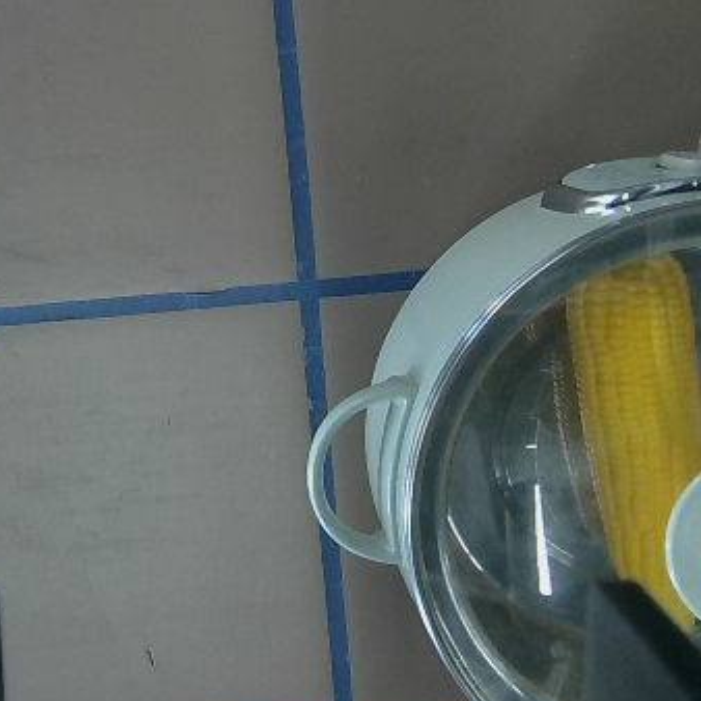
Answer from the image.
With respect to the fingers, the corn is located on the right.
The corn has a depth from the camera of 15 in.
